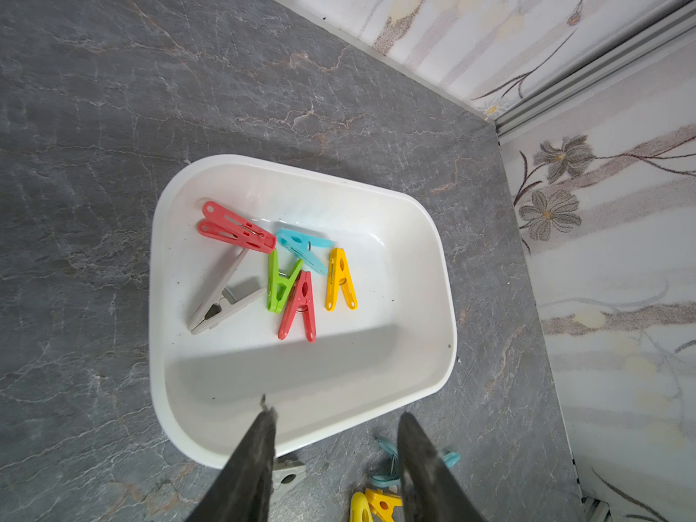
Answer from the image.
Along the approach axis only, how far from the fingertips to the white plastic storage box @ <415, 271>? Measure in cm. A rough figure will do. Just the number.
19
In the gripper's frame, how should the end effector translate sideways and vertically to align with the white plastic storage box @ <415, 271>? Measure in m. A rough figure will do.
right 0.08 / down 0.05
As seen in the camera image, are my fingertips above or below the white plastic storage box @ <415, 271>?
below
